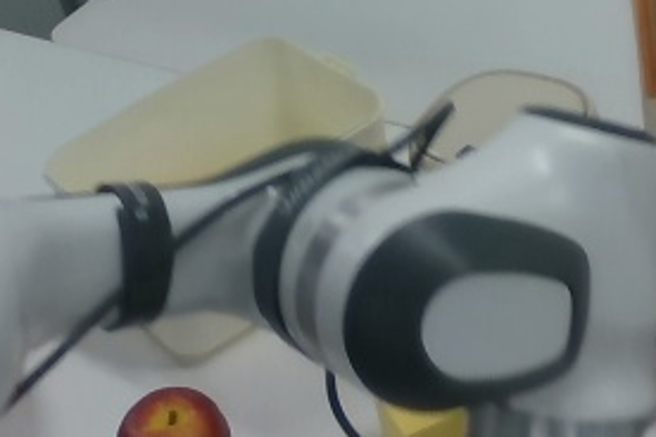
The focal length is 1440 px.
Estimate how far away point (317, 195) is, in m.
0.638
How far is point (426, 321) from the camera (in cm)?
57.3
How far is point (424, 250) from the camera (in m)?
0.578
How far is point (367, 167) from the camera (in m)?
0.652
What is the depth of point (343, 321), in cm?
58.4
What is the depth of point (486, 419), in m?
0.653
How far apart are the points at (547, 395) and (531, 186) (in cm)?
9.6
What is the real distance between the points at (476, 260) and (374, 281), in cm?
4.2
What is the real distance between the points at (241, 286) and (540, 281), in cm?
15.1
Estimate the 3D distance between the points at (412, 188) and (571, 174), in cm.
6.9
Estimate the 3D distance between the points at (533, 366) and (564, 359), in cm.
1.9
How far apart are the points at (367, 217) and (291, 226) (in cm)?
4.9
